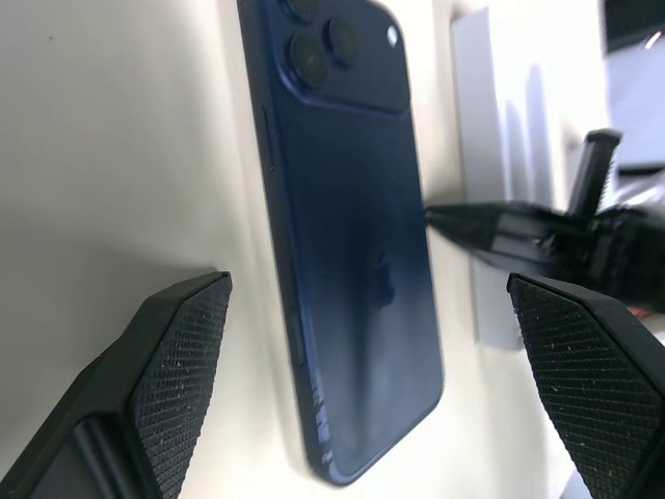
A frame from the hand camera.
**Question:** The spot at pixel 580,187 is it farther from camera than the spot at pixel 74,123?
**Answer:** yes

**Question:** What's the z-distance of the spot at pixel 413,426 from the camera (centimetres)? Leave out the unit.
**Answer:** 15.7

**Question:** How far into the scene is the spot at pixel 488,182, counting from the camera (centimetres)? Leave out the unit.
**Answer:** 21.4

